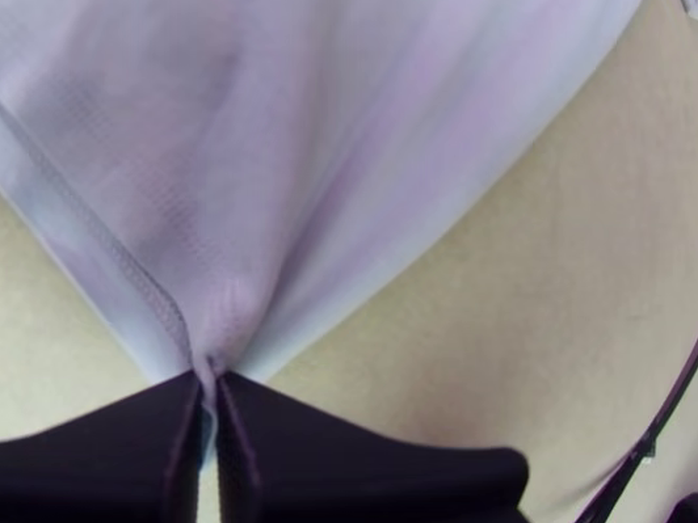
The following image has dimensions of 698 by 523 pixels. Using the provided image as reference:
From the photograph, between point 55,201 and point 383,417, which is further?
point 383,417

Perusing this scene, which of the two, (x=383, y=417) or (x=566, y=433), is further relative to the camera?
(x=566, y=433)

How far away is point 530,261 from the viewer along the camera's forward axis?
6.41 inches

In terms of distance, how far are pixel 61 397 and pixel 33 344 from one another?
0.058 ft

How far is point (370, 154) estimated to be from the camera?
13.0 centimetres

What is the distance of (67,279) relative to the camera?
0.101 metres

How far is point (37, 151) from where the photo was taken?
0.095m

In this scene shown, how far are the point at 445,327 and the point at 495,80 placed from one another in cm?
8.6

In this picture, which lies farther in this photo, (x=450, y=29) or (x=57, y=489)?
(x=450, y=29)

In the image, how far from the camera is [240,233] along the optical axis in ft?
0.382

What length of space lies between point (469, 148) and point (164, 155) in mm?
95

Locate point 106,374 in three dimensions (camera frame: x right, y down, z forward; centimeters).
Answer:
(-6.4, 3.2, 10.8)

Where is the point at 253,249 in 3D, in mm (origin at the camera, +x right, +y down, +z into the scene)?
(-25, -3, 117)

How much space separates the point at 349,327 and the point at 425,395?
40 mm

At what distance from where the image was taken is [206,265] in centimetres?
11.5

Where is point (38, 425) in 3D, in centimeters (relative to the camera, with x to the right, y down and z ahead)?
(-8.5, 4.9, 10.1)

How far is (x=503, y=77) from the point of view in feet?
0.485

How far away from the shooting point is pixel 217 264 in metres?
0.115

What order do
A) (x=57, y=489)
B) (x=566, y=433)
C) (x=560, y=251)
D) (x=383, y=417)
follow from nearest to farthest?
(x=57, y=489) → (x=383, y=417) → (x=560, y=251) → (x=566, y=433)

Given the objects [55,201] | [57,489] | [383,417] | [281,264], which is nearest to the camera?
[57,489]

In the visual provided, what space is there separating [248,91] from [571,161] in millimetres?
132

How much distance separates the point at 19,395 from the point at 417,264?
12.6 cm

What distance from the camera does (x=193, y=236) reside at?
11.3 centimetres
